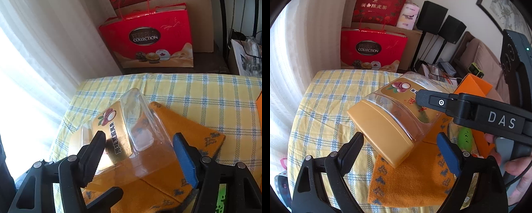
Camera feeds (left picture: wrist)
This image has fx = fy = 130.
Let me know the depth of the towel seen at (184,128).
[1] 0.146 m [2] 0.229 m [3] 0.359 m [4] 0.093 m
1
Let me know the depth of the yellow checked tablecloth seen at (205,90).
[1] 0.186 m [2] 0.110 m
1
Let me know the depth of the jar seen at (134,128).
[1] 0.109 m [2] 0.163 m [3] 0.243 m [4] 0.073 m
1
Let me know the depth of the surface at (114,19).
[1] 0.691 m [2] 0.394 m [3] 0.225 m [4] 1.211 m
2
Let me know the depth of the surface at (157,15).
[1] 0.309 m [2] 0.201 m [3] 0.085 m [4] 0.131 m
1
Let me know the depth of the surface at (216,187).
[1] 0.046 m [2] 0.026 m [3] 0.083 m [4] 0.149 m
1
